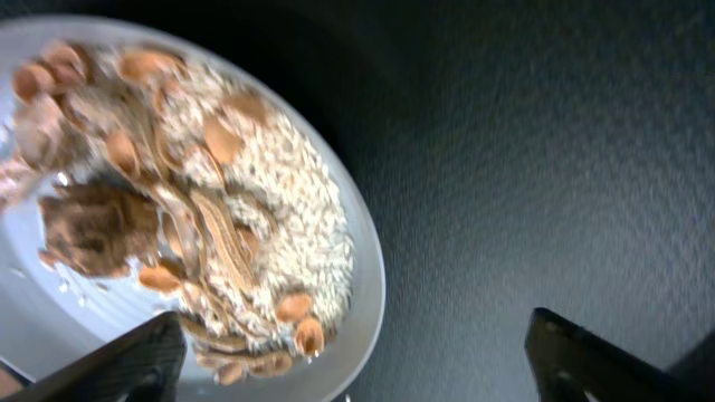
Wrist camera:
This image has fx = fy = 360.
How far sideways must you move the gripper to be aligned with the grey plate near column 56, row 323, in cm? From here, 14.7 centimeters left.
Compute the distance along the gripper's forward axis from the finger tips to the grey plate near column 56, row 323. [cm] About 6.1 centimeters.
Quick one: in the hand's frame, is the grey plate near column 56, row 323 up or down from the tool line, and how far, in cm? Go 5.9 centimeters down.
